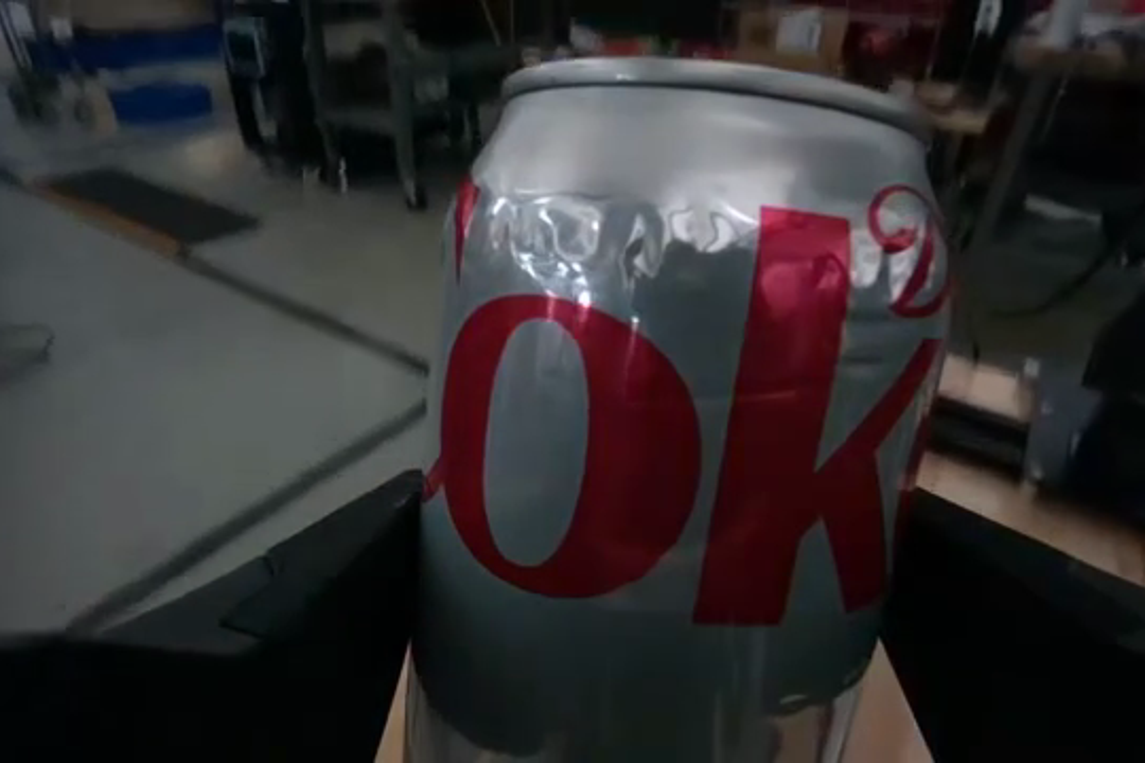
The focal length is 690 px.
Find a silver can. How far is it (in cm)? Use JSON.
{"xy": [681, 403], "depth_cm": 6.8}
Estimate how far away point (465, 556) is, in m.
0.078
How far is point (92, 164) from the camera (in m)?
3.762
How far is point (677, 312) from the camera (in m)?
0.066
